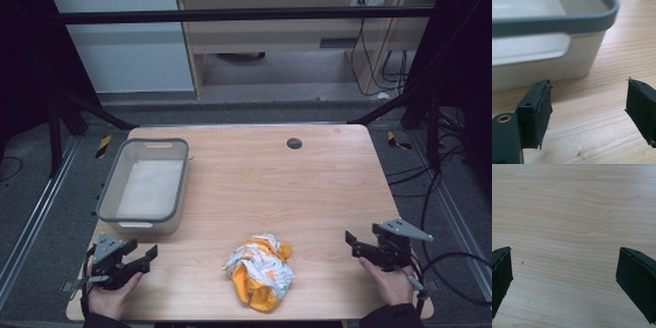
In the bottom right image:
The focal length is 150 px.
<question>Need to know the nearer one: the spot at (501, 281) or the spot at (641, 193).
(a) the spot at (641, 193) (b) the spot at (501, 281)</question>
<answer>(b) the spot at (501, 281)</answer>
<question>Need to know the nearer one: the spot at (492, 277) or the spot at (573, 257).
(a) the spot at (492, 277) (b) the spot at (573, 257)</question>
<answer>(a) the spot at (492, 277)</answer>
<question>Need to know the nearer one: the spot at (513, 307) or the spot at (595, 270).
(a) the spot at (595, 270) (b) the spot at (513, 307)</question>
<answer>(b) the spot at (513, 307)</answer>
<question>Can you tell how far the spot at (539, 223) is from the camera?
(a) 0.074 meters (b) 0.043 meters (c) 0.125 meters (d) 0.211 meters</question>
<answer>(d) 0.211 meters</answer>
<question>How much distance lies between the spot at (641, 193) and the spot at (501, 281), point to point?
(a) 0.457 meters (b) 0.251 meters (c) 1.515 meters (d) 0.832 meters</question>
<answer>(b) 0.251 meters</answer>
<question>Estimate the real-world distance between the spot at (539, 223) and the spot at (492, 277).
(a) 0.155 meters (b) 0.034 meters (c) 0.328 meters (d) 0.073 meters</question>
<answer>(a) 0.155 meters</answer>
